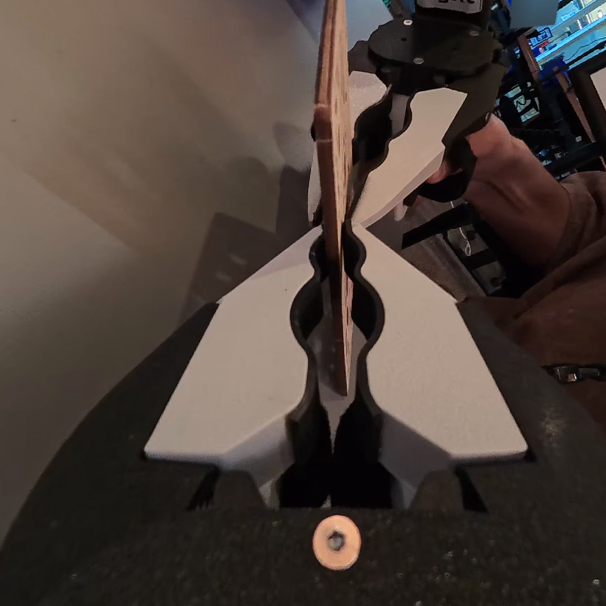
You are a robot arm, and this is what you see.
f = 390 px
Q1. i need the depth for the spot at <588, 468>
Give it in cm. A rough figure will do.
A1. 6

Q2. Okay, the spot at <276, 562> versus the spot at <206, 112>: which one's closer to the camera?
A2. spot at <276, 562>

Q3. What's the camera's distance to the spot at <391, 56> in cm? A rough figure will do.
A3. 21

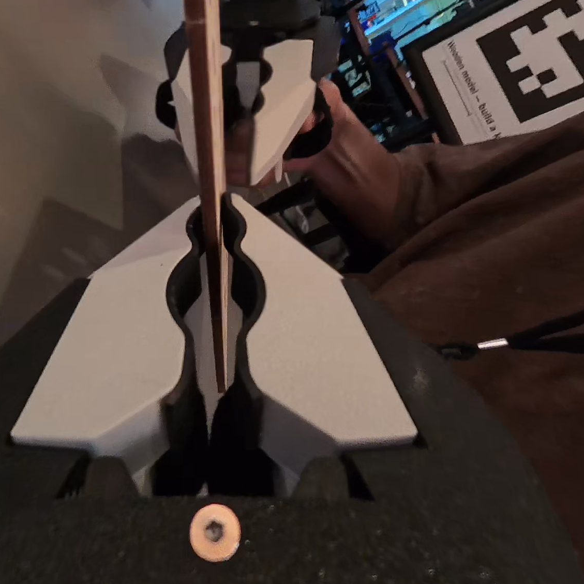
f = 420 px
Q4. i need the depth for the spot at <413, 45>
Give it in cm. A rough figure will do.
A4. 64

Q5. Okay, the spot at <410, 436> versus the spot at <493, 360>: which one's closer to the camera?
A5. spot at <410, 436>

Q6. What's the camera's distance to the spot at <39, 348> in cm? A rough figure will do.
A6. 7

